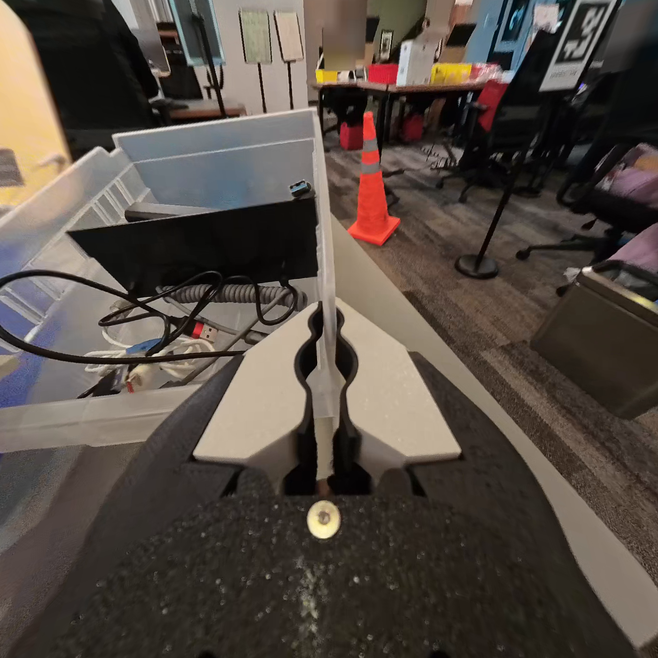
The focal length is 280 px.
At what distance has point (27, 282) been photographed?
0.189 m

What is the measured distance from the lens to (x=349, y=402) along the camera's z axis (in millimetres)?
77

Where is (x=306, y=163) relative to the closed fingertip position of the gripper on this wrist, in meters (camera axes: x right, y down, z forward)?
(-0.024, -0.171, 0.158)

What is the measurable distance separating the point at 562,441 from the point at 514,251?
134.4 cm

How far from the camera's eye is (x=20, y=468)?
23.7cm

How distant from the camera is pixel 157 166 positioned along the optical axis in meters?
0.303

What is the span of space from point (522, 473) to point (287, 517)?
2.01 inches

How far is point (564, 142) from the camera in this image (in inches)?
93.83

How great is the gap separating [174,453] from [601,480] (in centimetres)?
125.6

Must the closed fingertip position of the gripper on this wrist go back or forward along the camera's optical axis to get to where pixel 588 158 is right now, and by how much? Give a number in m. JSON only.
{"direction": "forward", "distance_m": 1.179}

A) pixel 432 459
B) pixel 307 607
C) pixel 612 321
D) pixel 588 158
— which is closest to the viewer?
pixel 307 607

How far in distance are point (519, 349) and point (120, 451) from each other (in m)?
1.423

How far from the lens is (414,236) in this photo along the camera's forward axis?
78.55 inches

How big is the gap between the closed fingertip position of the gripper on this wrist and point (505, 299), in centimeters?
163.4

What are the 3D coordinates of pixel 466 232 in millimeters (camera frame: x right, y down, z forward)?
(1009, -705, 2025)

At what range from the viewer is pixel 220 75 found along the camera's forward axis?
307.7cm

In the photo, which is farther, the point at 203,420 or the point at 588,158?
the point at 588,158

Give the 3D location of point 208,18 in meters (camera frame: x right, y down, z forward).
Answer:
(-0.579, -1.492, 1.327)

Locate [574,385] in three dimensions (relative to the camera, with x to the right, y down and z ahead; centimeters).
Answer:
(97.8, 22.3, 109.8)

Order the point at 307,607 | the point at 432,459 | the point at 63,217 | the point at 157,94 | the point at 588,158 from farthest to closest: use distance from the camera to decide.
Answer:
the point at 157,94, the point at 588,158, the point at 63,217, the point at 432,459, the point at 307,607

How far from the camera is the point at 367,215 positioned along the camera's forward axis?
6.012ft

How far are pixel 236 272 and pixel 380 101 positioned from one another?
2.765 metres

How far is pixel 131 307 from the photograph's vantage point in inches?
9.04

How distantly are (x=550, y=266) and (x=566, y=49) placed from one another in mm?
1064

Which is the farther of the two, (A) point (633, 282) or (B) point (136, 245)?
(A) point (633, 282)

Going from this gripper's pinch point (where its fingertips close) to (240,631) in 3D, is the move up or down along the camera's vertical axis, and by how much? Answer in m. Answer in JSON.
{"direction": "down", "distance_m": 0.057}
